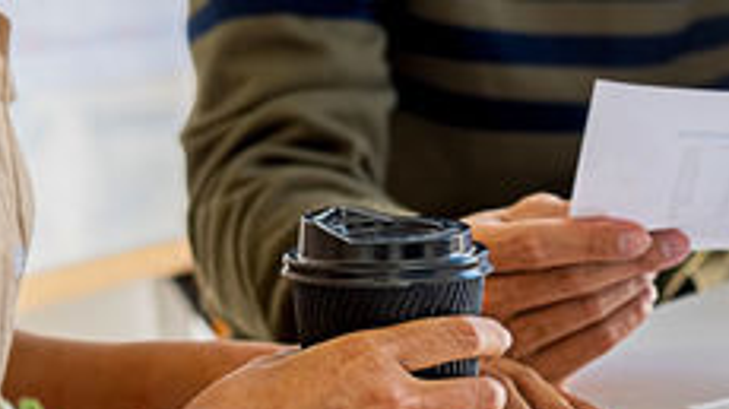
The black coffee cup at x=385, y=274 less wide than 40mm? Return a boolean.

false

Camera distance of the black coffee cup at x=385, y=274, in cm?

roughly 125.0cm

